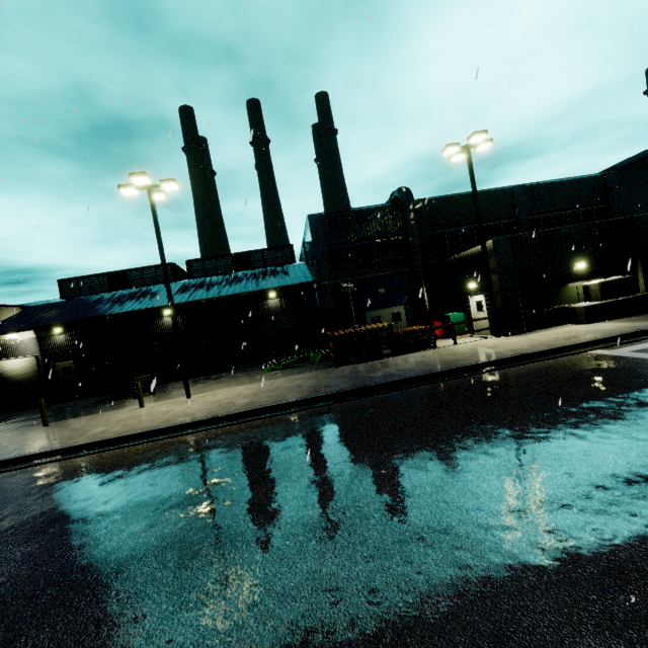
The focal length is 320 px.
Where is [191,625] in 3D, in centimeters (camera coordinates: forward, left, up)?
(329, 134, -306)

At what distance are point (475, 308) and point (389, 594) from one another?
60.0ft

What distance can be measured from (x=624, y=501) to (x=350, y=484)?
3582 millimetres

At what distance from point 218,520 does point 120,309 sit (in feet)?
77.0

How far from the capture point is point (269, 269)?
29734mm

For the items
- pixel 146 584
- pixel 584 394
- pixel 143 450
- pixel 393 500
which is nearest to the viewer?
pixel 146 584

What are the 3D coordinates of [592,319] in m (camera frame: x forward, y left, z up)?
(15.69, -13.02, 0.22)

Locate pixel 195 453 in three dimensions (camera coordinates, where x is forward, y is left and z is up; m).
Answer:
(8.30, 3.28, -3.31)

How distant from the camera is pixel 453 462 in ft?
18.3

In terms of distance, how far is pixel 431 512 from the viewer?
437cm

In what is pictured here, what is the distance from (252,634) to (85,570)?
296 cm

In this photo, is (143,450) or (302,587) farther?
(143,450)

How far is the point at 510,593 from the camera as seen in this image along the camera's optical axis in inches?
119

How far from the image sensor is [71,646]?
3.30 meters

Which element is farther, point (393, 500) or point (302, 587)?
point (393, 500)

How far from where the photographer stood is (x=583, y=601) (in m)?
2.83

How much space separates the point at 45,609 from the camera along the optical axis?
387cm

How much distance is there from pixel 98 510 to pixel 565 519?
755 centimetres

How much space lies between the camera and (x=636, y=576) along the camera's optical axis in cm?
298

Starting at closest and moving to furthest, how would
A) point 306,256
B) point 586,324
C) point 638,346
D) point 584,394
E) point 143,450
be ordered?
point 584,394 < point 143,450 < point 638,346 < point 586,324 < point 306,256

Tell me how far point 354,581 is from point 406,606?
0.60 metres

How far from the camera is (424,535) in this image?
3979 mm

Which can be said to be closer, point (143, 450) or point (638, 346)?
point (143, 450)
